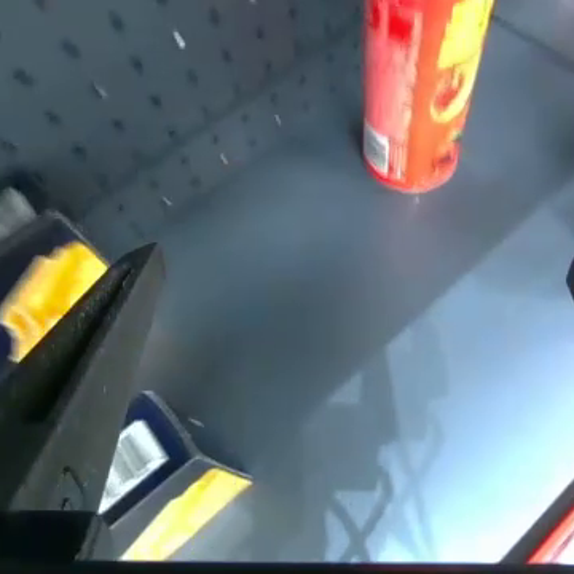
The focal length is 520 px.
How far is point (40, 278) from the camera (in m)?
0.260
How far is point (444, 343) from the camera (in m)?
0.310
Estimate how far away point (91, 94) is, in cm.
25.7
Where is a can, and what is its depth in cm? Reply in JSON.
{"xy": [423, 32], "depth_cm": 24.3}
